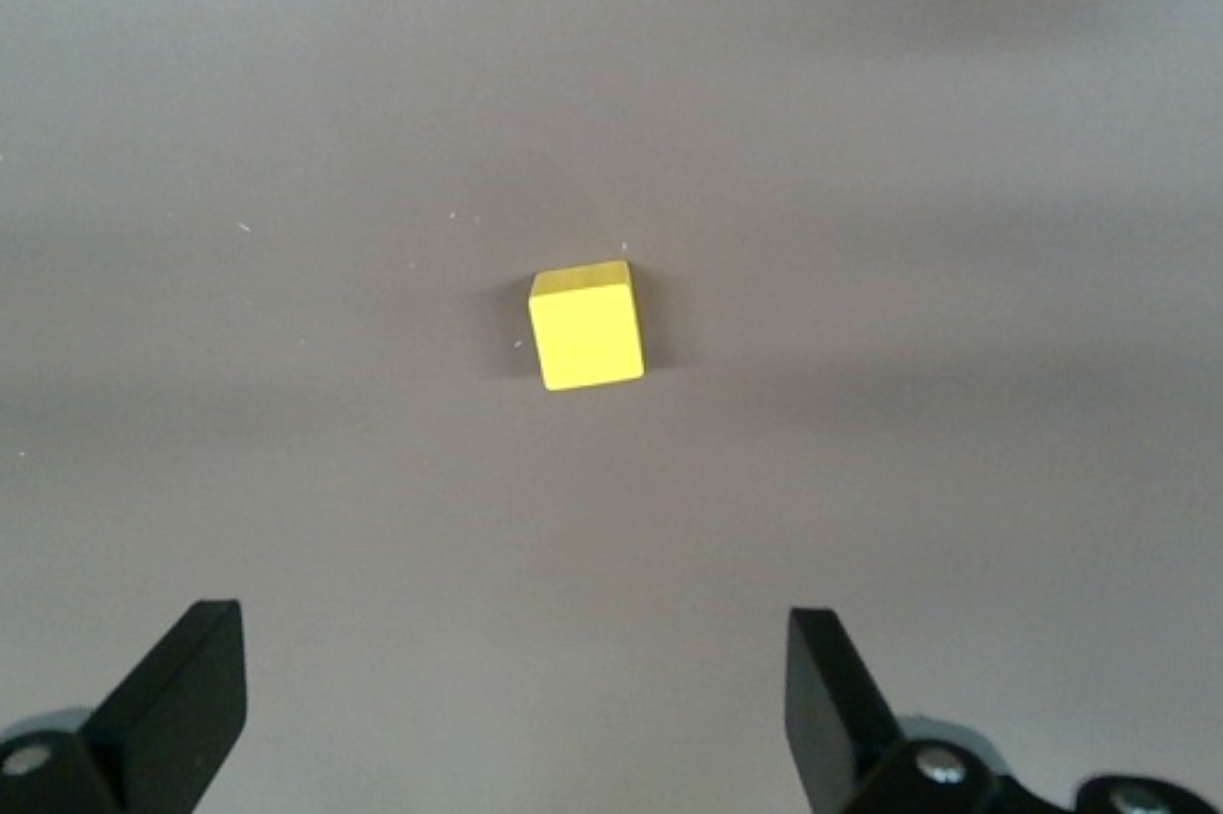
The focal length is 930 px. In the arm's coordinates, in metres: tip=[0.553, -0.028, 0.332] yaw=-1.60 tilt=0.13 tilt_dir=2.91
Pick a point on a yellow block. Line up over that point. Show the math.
Yellow block: at (582, 302)
Going straight down, the gripper lands at: (574, 250)
Offset right in the image: about 0.005 m
Offset up in the image: about -0.014 m
Image right, in the arm's axes = (cos(yaw), sin(yaw)) = (cos(-1.60), sin(-1.60)) = (-0.029, -1.000)
Image up, in the arm's axes = (-sin(yaw), cos(yaw)) = (1.000, -0.029)
Move = offset right * image right + offset up * image up = 0.005 * (-0.029, -1.000) + (-0.014) * (1.000, -0.029) = (-0.014, -0.005) m
New position = tip + move = (0.553, -0.028) + (-0.014, -0.005) = (0.539, -0.033) m
Length of the move = sqrt((-0.014)^2 + (-0.005)^2) = 0.015 m
Lined up before the move (within 0.02 m)? 0.015 < 0.02, so yes
